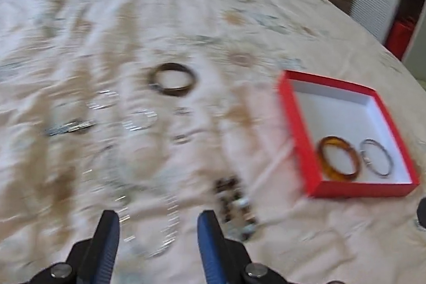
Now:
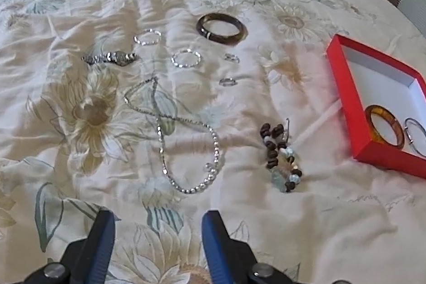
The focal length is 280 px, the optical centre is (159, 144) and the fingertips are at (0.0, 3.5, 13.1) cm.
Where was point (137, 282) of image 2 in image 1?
out of view
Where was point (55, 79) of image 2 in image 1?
[20, 158]
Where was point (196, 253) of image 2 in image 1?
out of view
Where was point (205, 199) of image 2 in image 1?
[167, 261]
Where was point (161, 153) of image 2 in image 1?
[126, 221]
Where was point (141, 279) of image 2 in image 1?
out of view
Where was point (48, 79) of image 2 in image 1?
[14, 158]
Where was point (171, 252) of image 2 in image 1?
out of view
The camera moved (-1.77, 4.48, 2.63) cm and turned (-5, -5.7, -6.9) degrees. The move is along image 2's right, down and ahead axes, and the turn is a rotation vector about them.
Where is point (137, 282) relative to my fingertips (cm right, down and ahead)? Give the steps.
Match in image 1: out of view, so can't triangulate
Depth ≈ 18.6 cm
Right of the camera ≈ -1.6 cm
Down from the camera ≈ 10.1 cm
From the fingertips = (right, down, depth) − fingertips = (-1.6, 10.1, 18.6) − (0.0, 3.5, 13.1) = (-1.6, 6.6, 5.5) cm
Between the fingers? no
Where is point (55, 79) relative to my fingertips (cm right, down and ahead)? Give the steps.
Match in image 1: (20, 158)
Lens distortion: too large to triangulate
Depth ≈ 29.8 cm
Right of the camera ≈ -11.9 cm
Down from the camera ≈ -7.5 cm
From the fingertips = (right, down, depth) − fingertips = (-11.9, -7.5, 29.8) − (0.0, 3.5, 13.1) = (-11.9, -11.0, 16.7) cm
Between the fingers? no
